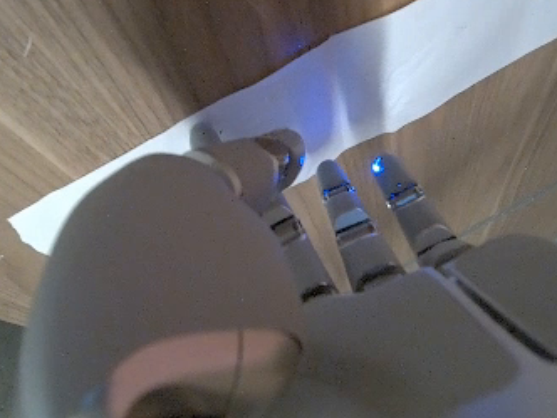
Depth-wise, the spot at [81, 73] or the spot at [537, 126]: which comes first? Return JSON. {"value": "spot at [81, 73]"}
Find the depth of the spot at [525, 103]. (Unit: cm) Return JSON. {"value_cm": 24.7}
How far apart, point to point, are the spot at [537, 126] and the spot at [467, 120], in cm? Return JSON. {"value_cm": 7.6}
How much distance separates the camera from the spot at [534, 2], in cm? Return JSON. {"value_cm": 18.5}
